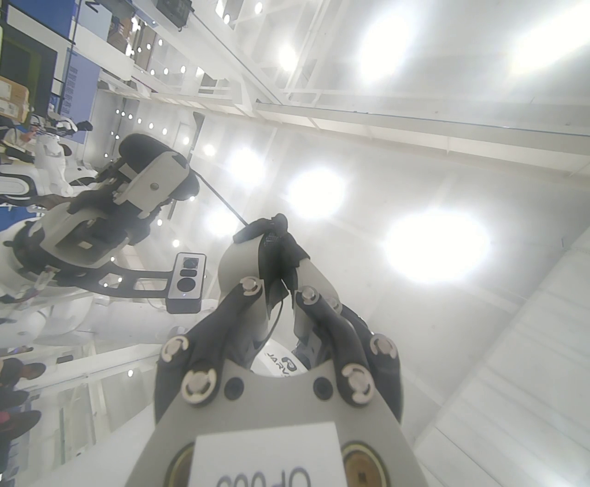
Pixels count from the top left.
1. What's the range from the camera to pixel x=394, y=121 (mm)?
3785 millimetres
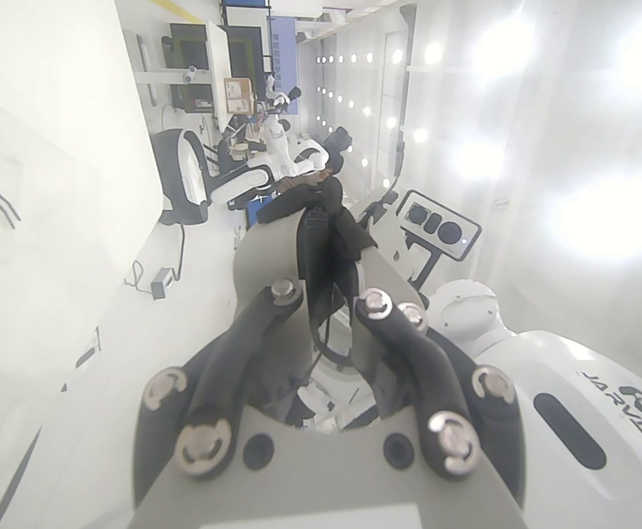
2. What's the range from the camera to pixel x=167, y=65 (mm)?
2781 millimetres
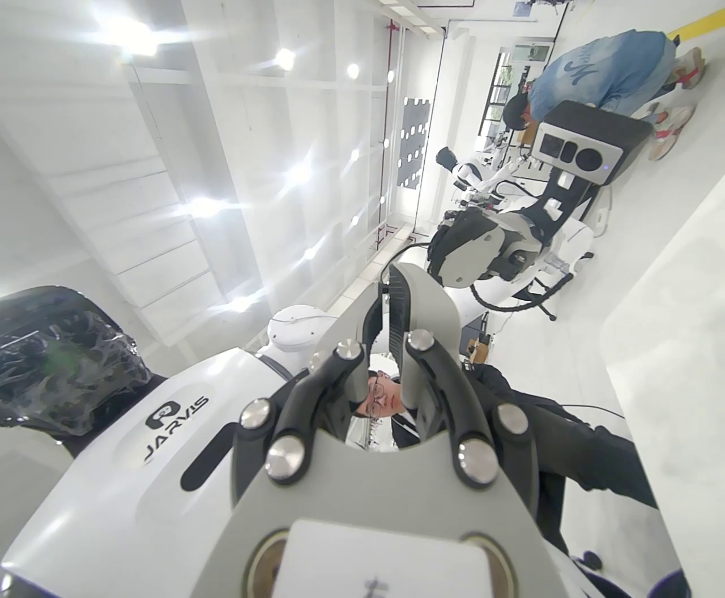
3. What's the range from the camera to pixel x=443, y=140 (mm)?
6015 millimetres
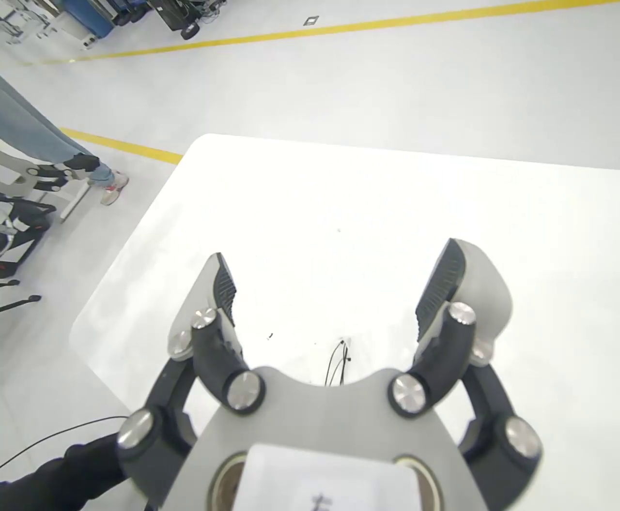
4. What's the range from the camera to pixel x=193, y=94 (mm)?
2110 millimetres
